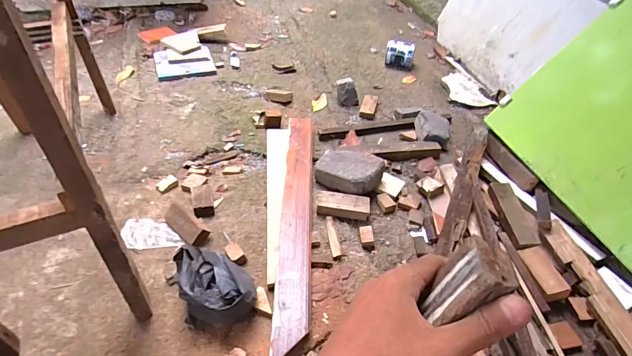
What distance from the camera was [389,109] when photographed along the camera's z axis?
1.56m

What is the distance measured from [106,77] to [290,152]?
986 millimetres

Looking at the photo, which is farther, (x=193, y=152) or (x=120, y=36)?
(x=120, y=36)

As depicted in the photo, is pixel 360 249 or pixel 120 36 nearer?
pixel 360 249

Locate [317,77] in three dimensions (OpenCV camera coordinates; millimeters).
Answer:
(8, -458, 1726)

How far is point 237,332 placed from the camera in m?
0.87

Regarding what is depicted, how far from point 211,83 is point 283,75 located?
322 mm

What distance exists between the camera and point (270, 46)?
6.291 feet

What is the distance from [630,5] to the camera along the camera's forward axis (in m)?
1.05

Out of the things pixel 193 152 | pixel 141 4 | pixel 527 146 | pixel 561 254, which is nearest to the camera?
pixel 561 254

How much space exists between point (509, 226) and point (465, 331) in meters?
0.96

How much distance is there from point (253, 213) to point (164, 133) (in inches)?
20.86

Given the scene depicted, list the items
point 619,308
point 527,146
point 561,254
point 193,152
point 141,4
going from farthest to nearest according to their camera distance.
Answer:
point 141,4 > point 193,152 > point 527,146 > point 561,254 > point 619,308

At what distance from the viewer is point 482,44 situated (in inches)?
67.37

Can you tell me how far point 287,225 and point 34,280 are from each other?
0.64 metres

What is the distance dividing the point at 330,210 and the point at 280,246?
0.662 feet

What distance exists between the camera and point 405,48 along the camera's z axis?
67.23 inches

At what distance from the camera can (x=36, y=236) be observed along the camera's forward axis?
0.67 meters

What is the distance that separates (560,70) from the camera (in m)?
1.17

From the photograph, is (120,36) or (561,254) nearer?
(561,254)

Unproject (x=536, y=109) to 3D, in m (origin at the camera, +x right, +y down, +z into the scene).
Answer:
(0.695, -0.216, 1.186)

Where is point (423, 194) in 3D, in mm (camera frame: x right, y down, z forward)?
(337, 53, 1185)

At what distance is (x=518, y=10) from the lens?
1.55 m
